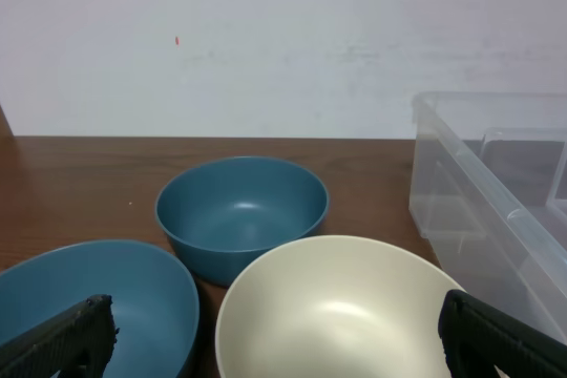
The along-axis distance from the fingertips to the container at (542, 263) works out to 5.7 centimeters.
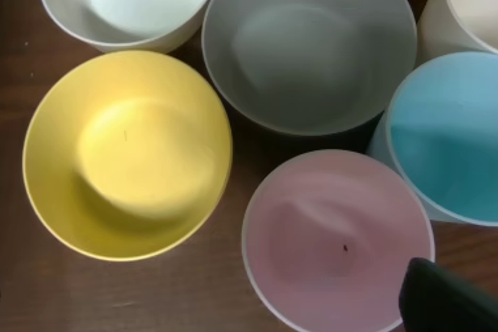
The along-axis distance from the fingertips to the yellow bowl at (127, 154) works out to 17.5 centimeters.
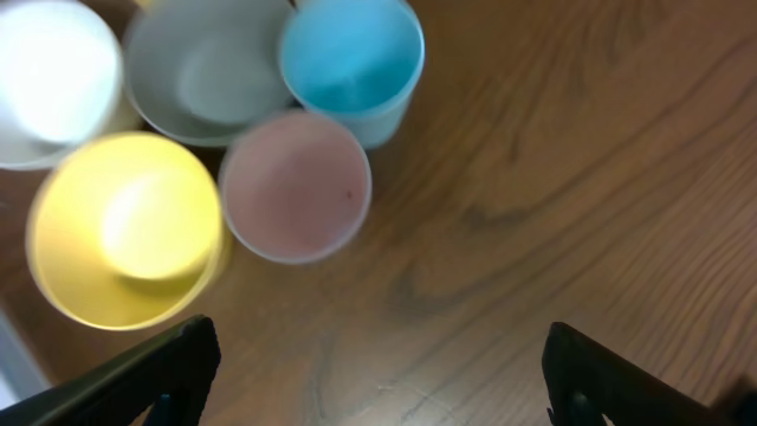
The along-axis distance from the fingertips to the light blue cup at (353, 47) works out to 20.0 centimeters.
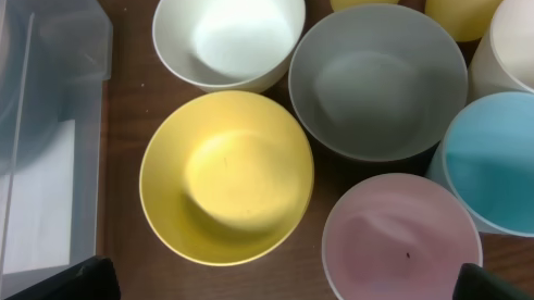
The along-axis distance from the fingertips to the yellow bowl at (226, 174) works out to 17.7 centimeters.
